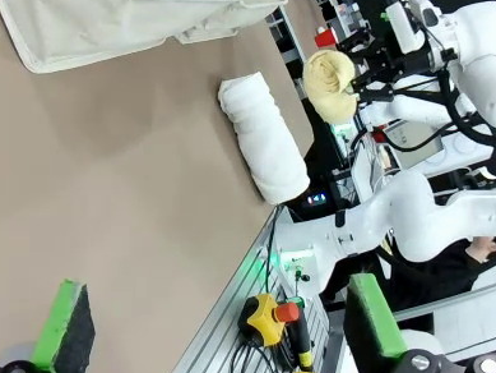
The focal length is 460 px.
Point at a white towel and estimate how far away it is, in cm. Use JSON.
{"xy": [268, 144], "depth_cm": 71.3}
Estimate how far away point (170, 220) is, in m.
0.51
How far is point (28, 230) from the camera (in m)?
0.34
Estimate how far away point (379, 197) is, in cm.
103.1
